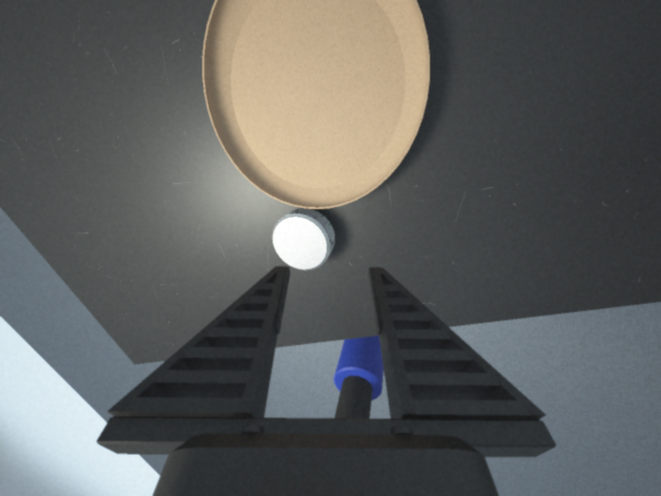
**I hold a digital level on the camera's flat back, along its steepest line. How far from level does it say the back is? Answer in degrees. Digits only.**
29

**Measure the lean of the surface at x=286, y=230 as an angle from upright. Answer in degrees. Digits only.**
90

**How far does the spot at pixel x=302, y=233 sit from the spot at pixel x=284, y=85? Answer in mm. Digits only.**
175

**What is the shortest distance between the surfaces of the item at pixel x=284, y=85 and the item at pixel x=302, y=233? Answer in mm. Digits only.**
8

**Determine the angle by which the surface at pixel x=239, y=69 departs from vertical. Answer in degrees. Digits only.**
90

